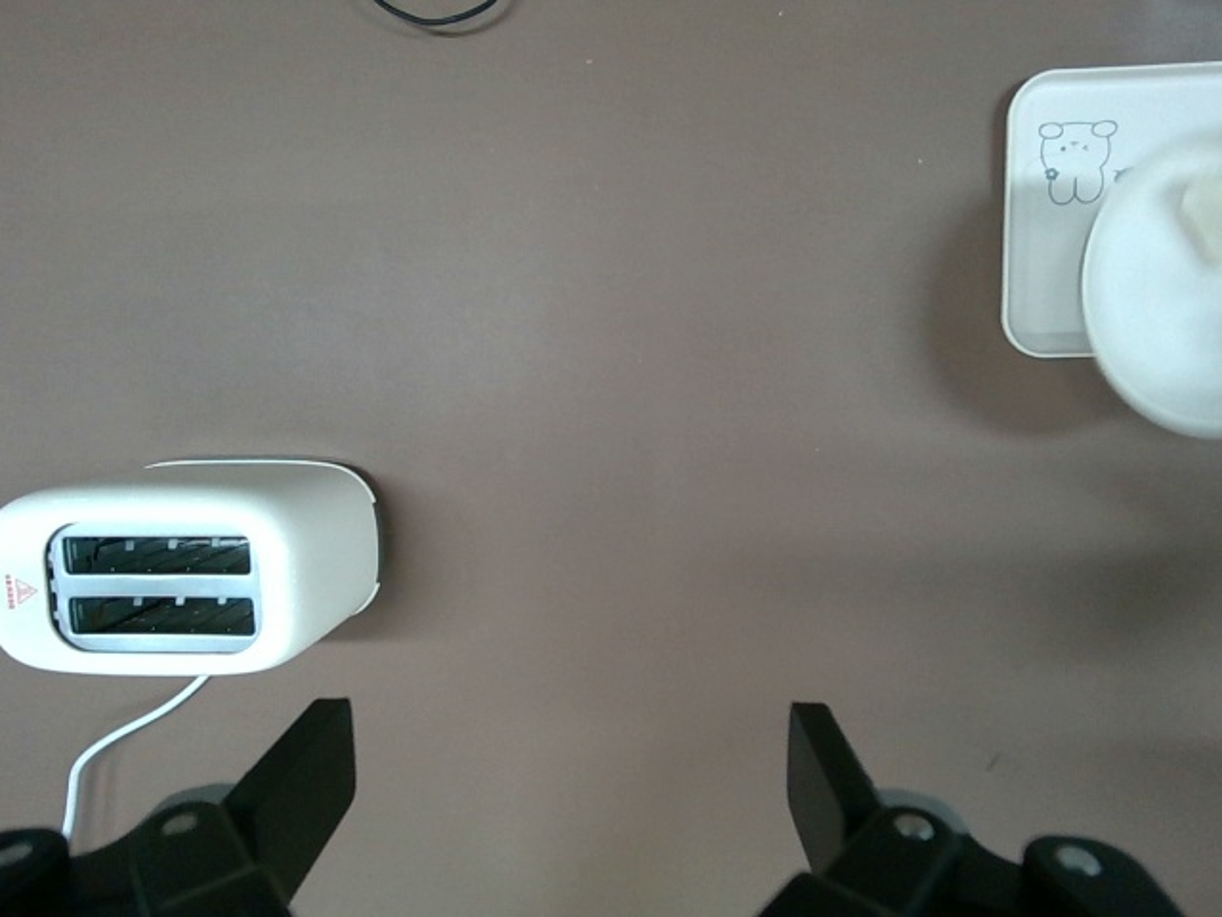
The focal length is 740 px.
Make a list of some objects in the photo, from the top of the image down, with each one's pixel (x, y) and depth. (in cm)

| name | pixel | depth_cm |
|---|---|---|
| white rectangular tray | [1074, 134] | 58.0 |
| white plate | [1154, 302] | 56.1 |

